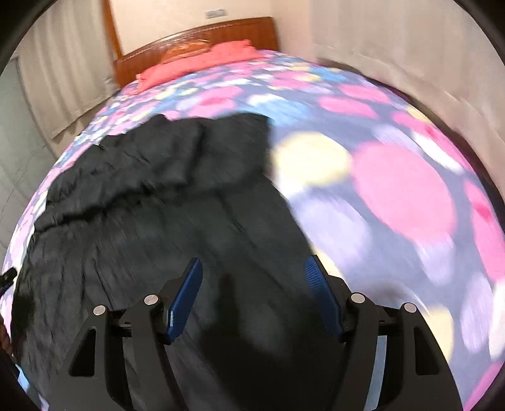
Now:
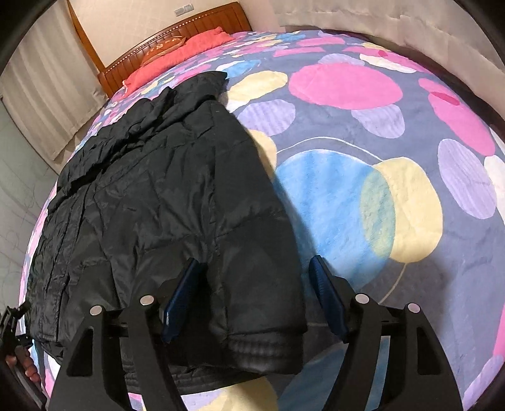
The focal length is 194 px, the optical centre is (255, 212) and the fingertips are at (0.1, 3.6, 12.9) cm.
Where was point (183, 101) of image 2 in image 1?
[222, 162]
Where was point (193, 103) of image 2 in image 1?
[237, 173]
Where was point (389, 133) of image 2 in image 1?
[441, 278]
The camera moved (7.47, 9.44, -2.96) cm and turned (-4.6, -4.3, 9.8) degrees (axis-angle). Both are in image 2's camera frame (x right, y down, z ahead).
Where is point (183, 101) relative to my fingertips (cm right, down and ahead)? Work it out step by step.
Match in image 1: (222, 162)
Lens distortion: too large to triangulate
Estimated depth ≈ 24.2 cm
Right of the camera ≈ -10.9 cm
Down from the camera ≈ -16.6 cm
From the fingertips = (right, down, depth) − fingertips = (-10.9, -16.6, 24.2) − (0.1, 3.6, 12.9) = (-11.0, -20.2, 11.3) cm
Between the fingers? no
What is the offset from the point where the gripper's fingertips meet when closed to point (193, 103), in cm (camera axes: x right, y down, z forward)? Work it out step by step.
Match in image 1: (237, 173)
Lens distortion: too large to triangulate
Estimated depth ≈ 22.2 cm
Right of the camera ≈ -8.4 cm
Down from the camera ≈ -14.7 cm
From the fingertips = (right, down, depth) − fingertips = (-8.4, -14.7, 22.2) − (0.1, 3.6, 12.9) = (-8.5, -18.3, 9.3) cm
Between the fingers? no
